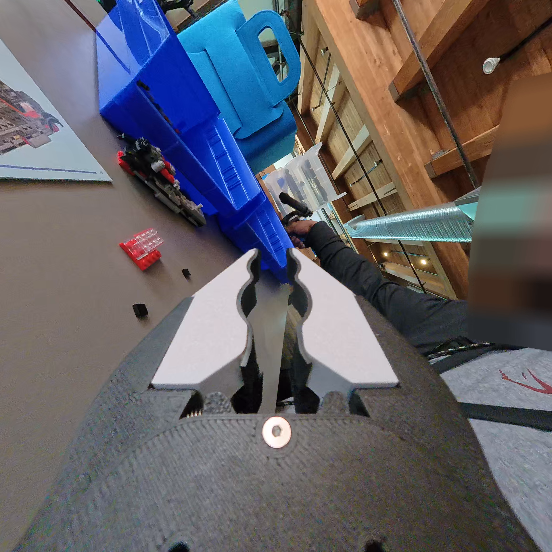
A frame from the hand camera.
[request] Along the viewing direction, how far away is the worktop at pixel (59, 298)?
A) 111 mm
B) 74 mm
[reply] A
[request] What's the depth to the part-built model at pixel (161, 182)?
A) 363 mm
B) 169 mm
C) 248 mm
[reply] C
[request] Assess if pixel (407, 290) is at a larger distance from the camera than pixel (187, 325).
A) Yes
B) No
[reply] A
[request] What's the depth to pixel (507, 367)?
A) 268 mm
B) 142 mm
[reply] A
